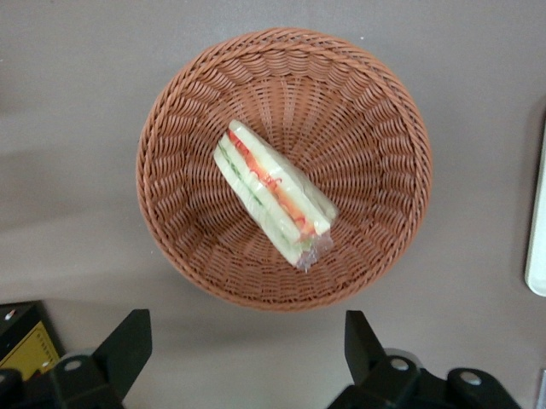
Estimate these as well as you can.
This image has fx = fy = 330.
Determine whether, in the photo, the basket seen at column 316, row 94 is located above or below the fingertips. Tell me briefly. The basket seen at column 316, row 94 appears above the fingertips in the photo.
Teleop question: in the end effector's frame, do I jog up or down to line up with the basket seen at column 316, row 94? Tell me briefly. Shift up.
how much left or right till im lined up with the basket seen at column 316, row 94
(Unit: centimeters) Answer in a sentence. The sideways correction needed to align the end effector with the basket seen at column 316, row 94 is 5.4 centimeters right.
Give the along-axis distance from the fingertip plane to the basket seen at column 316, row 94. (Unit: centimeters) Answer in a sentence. Along where the gripper points, the separation between its tips and the basket seen at column 316, row 94 is 19.6 centimeters.
